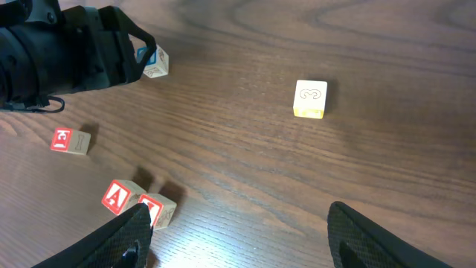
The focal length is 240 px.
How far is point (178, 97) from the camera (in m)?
0.32
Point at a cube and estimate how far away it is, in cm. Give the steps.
Pixel: (311, 89)
Endpoints: (308, 116), (311, 81)
Span in the image = √((311 - 308)² + (116 - 81)²) = 35 px
Real span ≈ 3.7 cm
Distance = focal length · real span / span in the image = 240 · 3.7 / 35 = 25.4 cm
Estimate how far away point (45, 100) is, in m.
0.19
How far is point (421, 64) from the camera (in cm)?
24.6
